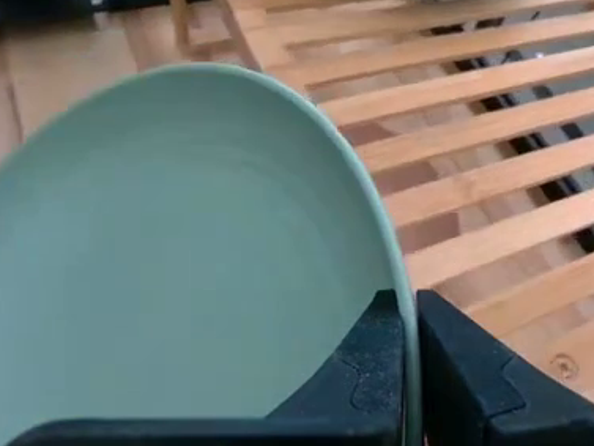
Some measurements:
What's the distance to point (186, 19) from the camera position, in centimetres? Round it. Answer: about 46cm
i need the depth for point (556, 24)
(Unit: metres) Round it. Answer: about 0.28m
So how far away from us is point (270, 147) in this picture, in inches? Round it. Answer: about 6in
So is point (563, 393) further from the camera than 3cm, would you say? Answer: yes
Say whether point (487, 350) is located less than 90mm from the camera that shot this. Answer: yes
